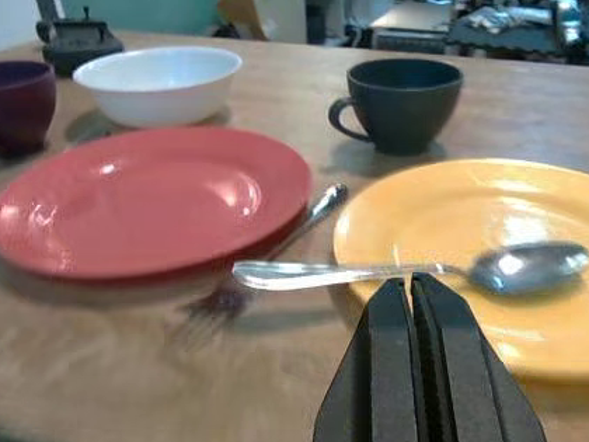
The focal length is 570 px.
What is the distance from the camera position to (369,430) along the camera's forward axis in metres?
0.068

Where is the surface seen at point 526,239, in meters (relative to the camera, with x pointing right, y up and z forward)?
(0.141, -0.011, 0.334)

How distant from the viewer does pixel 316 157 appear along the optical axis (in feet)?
1.583

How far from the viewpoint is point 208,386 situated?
0.272 m

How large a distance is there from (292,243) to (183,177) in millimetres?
130

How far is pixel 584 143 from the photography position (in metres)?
0.493

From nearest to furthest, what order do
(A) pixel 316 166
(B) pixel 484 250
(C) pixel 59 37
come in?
(B) pixel 484 250 < (A) pixel 316 166 < (C) pixel 59 37

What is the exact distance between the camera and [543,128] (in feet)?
1.729

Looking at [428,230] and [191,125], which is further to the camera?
[191,125]

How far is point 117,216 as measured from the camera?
40.6 centimetres

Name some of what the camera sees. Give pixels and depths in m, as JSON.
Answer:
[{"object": "fork", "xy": [227, 298], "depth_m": 0.318}]

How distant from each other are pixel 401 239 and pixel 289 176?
0.384 ft

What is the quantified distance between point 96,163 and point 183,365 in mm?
223

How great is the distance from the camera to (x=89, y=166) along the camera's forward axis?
1.462 ft

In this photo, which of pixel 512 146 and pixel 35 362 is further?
pixel 512 146

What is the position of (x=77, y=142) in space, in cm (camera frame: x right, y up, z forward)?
(-19.5, 7.2, 53.7)

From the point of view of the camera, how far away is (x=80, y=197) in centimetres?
42.1
